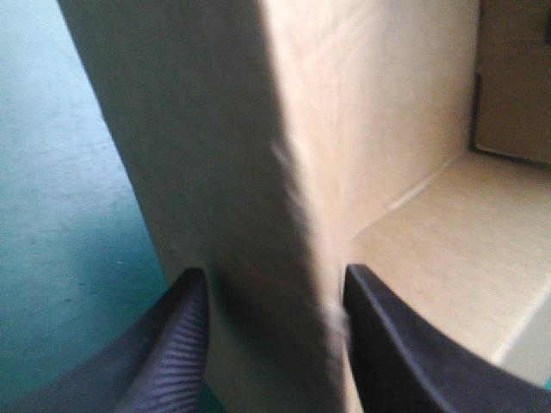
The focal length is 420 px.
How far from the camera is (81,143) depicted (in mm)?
334

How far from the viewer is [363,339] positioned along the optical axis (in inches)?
3.84

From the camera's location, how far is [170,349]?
0.08 meters

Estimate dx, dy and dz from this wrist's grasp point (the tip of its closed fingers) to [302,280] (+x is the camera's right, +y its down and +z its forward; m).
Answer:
(0.005, -0.010, -0.024)

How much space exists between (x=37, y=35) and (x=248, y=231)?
0.33 meters

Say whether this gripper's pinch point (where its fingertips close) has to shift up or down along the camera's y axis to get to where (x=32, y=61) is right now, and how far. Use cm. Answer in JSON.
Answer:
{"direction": "up", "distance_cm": 12.9}

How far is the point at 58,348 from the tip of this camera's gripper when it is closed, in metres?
0.24

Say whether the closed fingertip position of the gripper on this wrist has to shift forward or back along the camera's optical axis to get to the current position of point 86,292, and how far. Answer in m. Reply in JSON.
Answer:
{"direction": "forward", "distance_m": 0.186}

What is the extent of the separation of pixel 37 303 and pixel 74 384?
10.42 inches

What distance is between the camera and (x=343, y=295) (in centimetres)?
11.6

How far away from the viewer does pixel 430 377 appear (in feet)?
0.22

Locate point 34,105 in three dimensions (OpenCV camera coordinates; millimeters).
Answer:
(-181, -61, 327)

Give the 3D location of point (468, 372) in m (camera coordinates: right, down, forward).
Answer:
(0.031, 0.030, 0.068)

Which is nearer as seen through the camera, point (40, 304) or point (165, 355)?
point (165, 355)

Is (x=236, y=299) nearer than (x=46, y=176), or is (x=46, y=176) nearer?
(x=236, y=299)

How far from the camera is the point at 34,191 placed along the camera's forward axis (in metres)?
0.31

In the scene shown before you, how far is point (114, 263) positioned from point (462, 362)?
11.47 inches

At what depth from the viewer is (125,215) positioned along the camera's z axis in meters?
0.33

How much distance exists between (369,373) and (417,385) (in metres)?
0.03

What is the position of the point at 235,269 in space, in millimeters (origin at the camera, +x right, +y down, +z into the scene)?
(-10, 23, 118)

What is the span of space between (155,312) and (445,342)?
5.7 cm

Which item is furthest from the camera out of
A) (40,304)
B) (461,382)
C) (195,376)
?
(40,304)

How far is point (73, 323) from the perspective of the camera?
29.7cm

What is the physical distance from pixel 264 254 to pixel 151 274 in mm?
249

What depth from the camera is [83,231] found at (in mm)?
317

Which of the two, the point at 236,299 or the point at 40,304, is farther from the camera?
the point at 40,304

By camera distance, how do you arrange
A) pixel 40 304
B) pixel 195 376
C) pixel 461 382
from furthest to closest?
pixel 40 304
pixel 195 376
pixel 461 382
